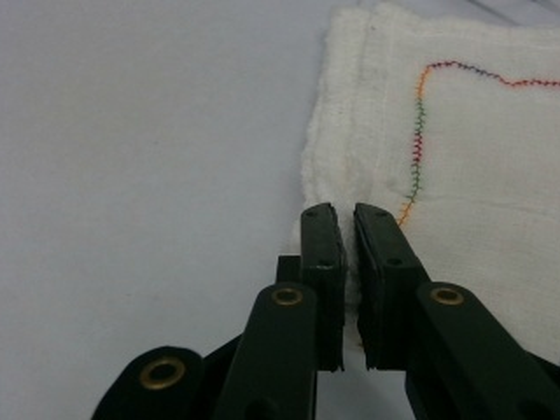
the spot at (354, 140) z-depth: 13.0 centimetres.
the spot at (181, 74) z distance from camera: 17.4 centimetres.
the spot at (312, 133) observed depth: 14.3 centimetres.
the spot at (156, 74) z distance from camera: 17.5 centimetres.
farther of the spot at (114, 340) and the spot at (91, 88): The spot at (91, 88).
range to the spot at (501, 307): 9.2 centimetres.
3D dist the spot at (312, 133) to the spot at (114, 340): 9.7 centimetres.
